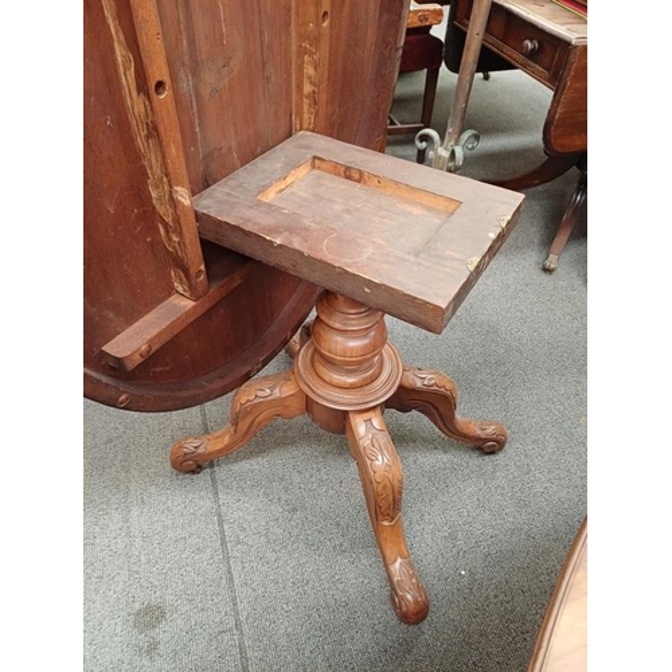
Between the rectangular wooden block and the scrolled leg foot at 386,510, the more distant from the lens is the scrolled leg foot.
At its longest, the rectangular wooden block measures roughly 45 centimetres.
